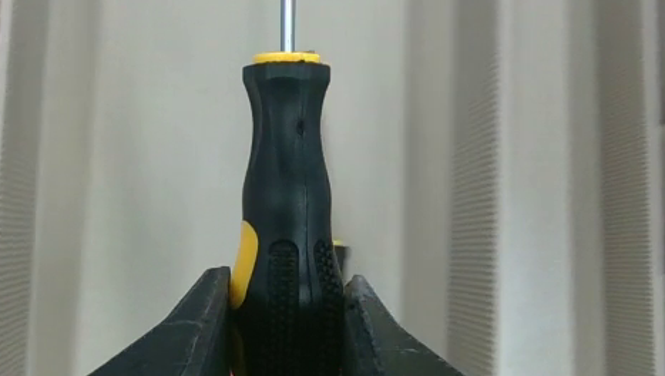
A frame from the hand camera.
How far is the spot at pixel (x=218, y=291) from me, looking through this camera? The spot at pixel (x=218, y=291) has a depth from the camera of 12.5 centimeters.
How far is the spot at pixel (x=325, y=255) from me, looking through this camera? The spot at pixel (x=325, y=255) has a depth from the camera of 12.9 centimeters.
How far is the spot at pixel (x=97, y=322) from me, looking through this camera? The spot at pixel (x=97, y=322) has a depth from the camera of 21.7 centimeters.
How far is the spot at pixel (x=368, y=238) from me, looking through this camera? The spot at pixel (x=368, y=238) has a depth from the camera of 23.7 centimeters.
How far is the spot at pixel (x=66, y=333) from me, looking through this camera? The spot at pixel (x=66, y=333) has a depth from the camera of 21.3 centimeters.
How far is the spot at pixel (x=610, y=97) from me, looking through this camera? The spot at pixel (x=610, y=97) has a depth from the camera of 33.2 centimeters.
